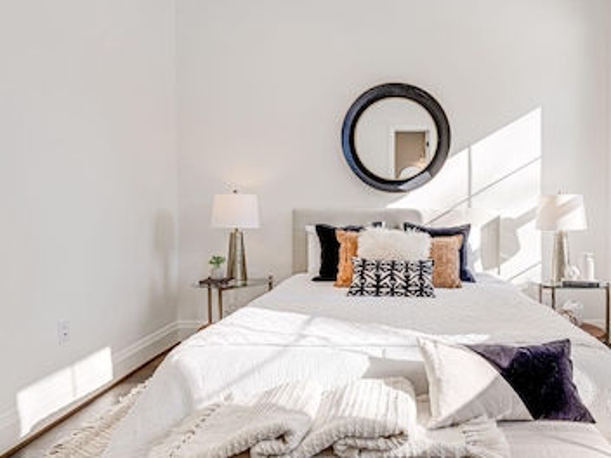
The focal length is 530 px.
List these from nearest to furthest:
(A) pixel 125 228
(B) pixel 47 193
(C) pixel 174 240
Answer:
1. (B) pixel 47 193
2. (A) pixel 125 228
3. (C) pixel 174 240

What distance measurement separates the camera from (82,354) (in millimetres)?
3200

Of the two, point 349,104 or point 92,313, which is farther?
point 349,104

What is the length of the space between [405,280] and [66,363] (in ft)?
6.12

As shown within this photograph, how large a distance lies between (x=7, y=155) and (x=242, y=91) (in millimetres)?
2034

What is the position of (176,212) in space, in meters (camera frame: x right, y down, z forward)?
(-1.00, -0.14, 4.44)

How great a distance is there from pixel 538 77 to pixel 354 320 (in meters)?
2.74

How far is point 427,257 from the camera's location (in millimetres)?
3256

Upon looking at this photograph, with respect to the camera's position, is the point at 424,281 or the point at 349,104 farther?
the point at 349,104

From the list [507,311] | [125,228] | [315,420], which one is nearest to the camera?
[315,420]

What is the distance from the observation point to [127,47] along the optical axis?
3.66 metres

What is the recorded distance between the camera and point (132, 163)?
3749 mm

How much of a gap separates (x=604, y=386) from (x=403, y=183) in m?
2.55

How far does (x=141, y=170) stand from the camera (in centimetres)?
387

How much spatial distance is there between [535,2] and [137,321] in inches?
148

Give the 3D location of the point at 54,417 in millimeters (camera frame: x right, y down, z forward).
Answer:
(-1240, 951, 2946)

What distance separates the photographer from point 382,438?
4.65ft

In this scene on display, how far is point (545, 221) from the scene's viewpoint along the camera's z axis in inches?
134

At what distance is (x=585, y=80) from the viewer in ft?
12.6

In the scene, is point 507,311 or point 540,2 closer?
point 507,311

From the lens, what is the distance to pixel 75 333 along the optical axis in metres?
3.14

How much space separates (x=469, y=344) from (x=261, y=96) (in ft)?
9.84

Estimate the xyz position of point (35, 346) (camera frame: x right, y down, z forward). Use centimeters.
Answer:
(-128, 57, 283)
